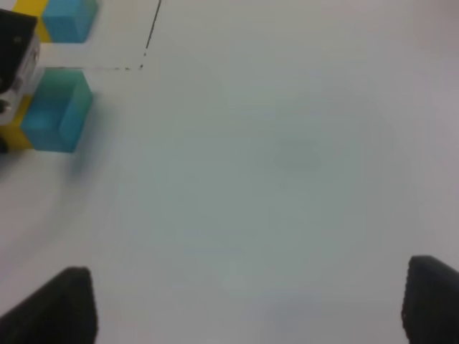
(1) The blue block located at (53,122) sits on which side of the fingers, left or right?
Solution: Left, I think.
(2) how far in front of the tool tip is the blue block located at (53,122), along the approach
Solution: Estimated 311 millimetres.
